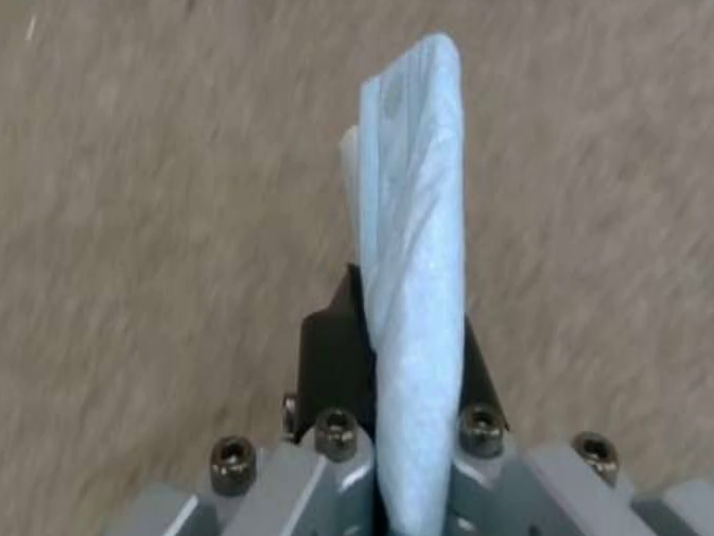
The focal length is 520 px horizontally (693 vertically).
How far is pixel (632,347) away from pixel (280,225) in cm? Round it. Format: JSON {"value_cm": 10}
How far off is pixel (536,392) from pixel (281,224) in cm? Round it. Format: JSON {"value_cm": 8}
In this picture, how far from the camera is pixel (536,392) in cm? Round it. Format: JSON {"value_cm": 14}
